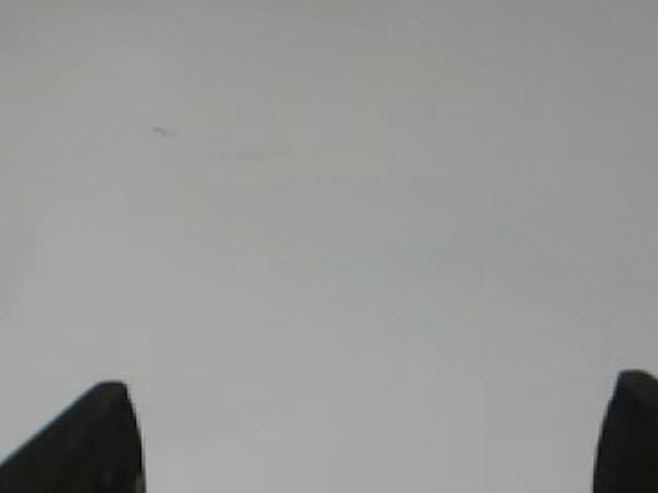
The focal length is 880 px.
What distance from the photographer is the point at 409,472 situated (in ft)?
1.103

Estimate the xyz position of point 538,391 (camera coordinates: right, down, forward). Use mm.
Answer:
(87, 60, 357)

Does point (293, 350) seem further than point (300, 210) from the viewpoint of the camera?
No

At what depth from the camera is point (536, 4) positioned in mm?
521

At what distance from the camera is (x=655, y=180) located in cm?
43.2

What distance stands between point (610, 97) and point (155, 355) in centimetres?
27.5

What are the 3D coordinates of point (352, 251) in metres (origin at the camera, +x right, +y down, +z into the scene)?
(0.011, 0.002, 0.404)

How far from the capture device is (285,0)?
521 millimetres

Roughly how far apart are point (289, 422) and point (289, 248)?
8.9 centimetres

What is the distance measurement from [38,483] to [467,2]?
477 millimetres

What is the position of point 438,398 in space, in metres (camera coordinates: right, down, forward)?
(0.045, 0.062, 0.356)

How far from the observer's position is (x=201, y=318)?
382 millimetres

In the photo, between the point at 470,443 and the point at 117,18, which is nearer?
the point at 470,443

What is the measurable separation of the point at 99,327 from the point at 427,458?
149 millimetres

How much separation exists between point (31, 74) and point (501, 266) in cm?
26.8

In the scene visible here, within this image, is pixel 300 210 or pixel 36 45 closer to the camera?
pixel 300 210

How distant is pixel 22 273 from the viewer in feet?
1.304

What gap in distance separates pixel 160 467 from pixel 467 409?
122mm

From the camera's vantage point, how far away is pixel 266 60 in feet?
1.605

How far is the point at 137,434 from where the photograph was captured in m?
0.119

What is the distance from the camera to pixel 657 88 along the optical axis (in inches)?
18.64

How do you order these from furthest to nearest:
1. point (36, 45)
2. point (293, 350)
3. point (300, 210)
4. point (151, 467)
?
point (36, 45), point (300, 210), point (293, 350), point (151, 467)

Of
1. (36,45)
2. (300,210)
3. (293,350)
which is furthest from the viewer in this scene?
(36,45)
